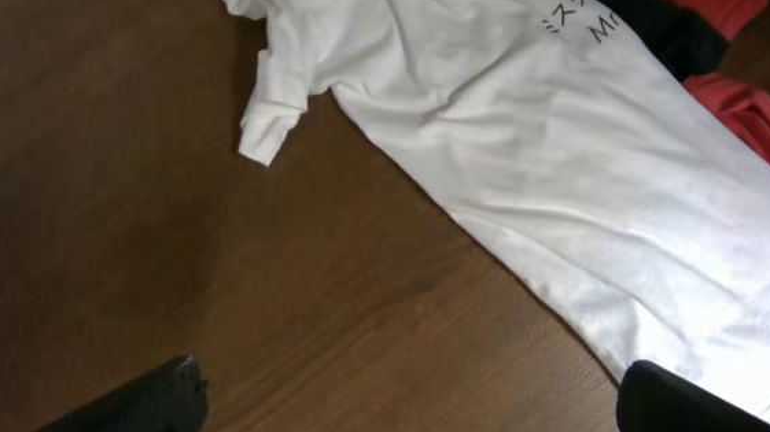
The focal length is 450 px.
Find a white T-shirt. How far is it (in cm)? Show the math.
Pixel: (501, 84)
Opposite edges: (487, 247), (622, 22)
Apparent span = sqrt((622 - 487)^2 + (247 - 22)^2) = 262 px
Real span ≈ 18.4 cm
Depth = focal length * real span / apparent span = 450 * 18.4 / 262 = 31.6 cm
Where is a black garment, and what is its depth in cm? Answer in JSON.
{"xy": [686, 44], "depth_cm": 31.6}
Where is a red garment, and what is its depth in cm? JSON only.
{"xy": [761, 120], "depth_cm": 30.8}
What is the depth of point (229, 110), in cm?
34.0
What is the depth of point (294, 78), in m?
0.305
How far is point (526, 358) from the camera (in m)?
0.303
